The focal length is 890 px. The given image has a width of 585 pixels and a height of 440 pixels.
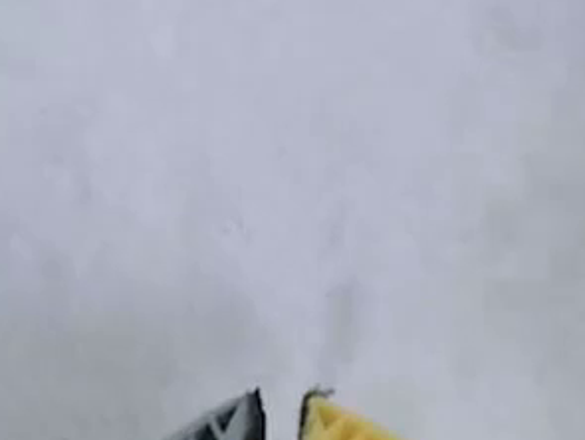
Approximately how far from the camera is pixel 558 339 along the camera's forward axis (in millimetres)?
172

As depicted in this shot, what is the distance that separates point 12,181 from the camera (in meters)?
0.188

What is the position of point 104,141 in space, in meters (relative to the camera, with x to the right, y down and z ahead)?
(-0.039, -0.016, 0.190)

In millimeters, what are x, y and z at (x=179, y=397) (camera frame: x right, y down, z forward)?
(-22, 34, 173)

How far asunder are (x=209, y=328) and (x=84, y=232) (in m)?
0.033

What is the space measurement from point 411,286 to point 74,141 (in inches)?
3.01

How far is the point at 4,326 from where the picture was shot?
17.9cm

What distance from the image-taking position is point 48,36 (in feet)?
0.650

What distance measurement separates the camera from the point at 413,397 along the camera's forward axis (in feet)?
0.559

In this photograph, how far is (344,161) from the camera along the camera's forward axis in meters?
0.186

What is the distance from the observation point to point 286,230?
0.182 m

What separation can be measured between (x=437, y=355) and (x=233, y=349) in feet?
0.131

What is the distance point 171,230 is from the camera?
0.600 ft

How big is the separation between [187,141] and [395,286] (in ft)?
0.174

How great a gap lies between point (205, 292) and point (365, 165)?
0.042 m

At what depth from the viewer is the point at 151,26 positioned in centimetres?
19.8

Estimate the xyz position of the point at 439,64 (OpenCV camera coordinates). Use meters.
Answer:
(0.031, -0.033, 0.191)

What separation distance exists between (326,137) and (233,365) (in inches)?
2.01
